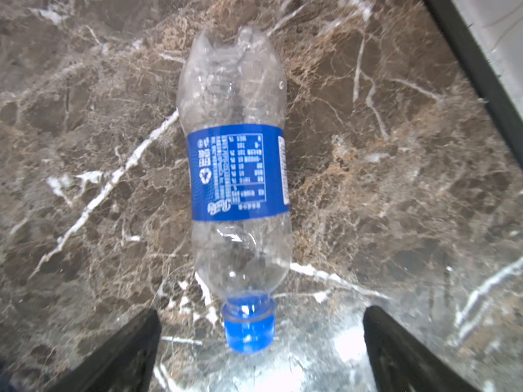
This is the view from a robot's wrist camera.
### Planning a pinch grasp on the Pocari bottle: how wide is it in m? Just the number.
0.051

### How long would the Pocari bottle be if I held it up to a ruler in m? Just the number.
0.157

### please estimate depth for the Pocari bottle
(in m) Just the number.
0.109

